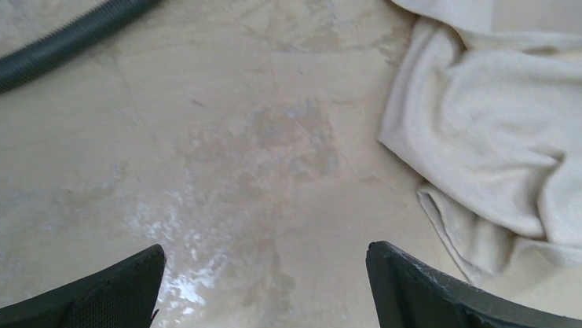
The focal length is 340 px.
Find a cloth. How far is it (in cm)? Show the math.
Pixel: (499, 125)
Edge pixels: (497, 33), (497, 274)
Size in the image = 274 - 33 = 241 px
Physical size ≈ 21.6 cm
Depth = focal length × physical size / size in the image = 340 × 21.6 / 241 = 30.5 cm
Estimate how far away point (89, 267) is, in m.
0.276
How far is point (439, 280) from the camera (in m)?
0.104
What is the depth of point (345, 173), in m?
0.313
